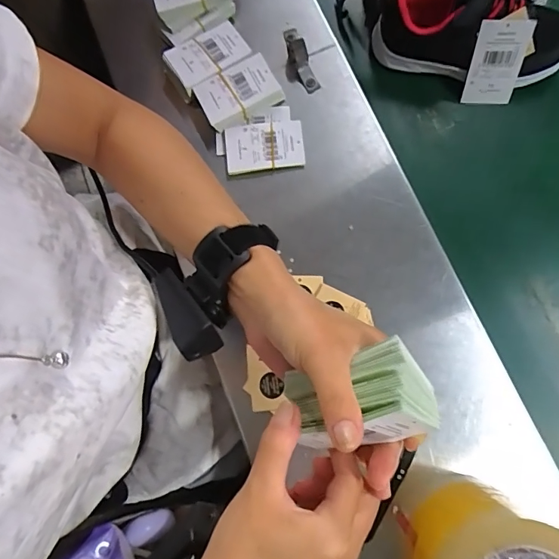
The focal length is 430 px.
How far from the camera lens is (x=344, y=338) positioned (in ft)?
0.83

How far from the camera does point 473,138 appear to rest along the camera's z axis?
0.45 meters

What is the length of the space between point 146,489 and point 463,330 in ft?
1.10

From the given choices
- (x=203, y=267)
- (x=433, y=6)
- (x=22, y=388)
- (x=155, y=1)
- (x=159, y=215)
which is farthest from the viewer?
(x=155, y=1)

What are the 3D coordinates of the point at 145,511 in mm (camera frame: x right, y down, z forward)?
(-167, 289, 532)

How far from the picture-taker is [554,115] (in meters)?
0.43

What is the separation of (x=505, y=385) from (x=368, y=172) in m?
0.23

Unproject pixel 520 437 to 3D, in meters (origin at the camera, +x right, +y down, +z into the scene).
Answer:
(0.207, 0.136, 0.367)

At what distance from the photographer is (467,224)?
17.78 inches

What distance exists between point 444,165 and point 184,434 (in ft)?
1.25

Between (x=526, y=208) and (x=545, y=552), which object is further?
(x=526, y=208)

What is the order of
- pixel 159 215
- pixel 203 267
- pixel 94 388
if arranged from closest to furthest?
pixel 94 388 < pixel 203 267 < pixel 159 215

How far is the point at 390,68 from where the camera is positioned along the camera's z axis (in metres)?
0.46

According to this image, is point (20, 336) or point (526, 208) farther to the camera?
point (526, 208)

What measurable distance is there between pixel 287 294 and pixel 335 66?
29.6cm

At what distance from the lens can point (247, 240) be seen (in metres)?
0.29

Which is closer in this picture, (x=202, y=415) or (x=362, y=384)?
(x=362, y=384)

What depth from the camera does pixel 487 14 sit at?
392mm

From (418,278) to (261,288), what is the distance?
0.19 meters

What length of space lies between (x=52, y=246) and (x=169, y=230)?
0.329 ft

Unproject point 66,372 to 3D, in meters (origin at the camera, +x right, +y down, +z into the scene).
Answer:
(-0.122, 0.053, 0.245)

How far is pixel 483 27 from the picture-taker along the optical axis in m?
0.40

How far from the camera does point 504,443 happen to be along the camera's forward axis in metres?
0.37
